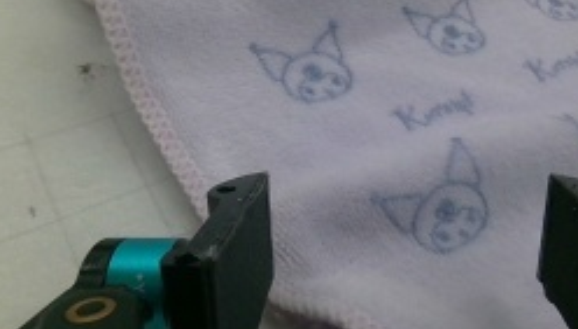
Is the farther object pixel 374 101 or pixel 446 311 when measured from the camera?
pixel 374 101

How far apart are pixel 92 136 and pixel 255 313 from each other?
73mm

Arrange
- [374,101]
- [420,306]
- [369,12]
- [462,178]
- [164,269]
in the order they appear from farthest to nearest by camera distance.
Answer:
[369,12]
[374,101]
[462,178]
[420,306]
[164,269]

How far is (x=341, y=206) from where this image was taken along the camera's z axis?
104 millimetres

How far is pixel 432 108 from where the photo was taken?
136 mm

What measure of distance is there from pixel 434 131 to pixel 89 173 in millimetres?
84

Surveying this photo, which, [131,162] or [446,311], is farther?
[131,162]

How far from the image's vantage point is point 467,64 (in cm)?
15.7

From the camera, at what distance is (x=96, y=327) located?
64 millimetres

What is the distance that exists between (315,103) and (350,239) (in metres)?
0.04

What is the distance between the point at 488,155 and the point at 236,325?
0.252 ft

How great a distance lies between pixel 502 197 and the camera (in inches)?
4.52

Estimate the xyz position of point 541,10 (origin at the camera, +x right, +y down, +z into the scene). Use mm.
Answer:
(93, -57, 177)

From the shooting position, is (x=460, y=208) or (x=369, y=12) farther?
(x=369, y=12)

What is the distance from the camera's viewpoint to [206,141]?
0.377 ft

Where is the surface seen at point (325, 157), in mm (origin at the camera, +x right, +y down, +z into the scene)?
(9, -2, 118)

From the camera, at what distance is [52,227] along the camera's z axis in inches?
4.59

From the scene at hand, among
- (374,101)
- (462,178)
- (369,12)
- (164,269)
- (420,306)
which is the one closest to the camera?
(164,269)

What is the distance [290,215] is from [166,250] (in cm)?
2.9

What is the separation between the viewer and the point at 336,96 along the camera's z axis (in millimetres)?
135

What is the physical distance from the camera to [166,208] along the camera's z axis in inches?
4.71

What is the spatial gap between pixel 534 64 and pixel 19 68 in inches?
6.00

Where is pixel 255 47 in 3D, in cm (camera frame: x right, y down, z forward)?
(-0.8, -3.1, 14.0)
